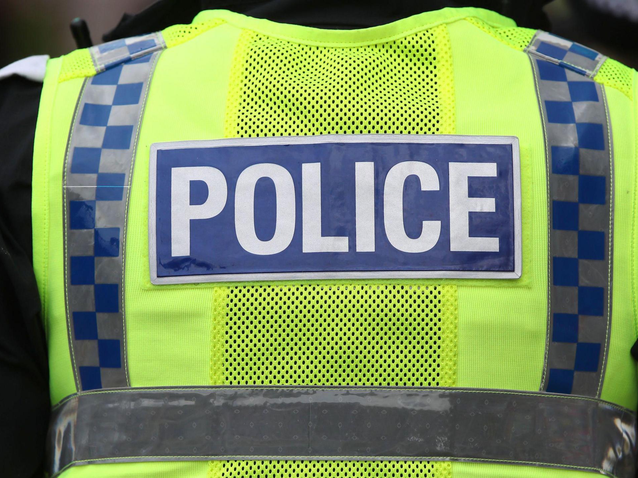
Q1. Do you know how wide the silver reflective tape at x=341, y=429 is, in cm?
A1. 5.1

Q2. How long is the blue police patch physically, in cm?
A2. 27.4

Q3. How far away does the silver reflective tape at x=341, y=429 sit from the point where this was shot, in cm?
A3. 98.2

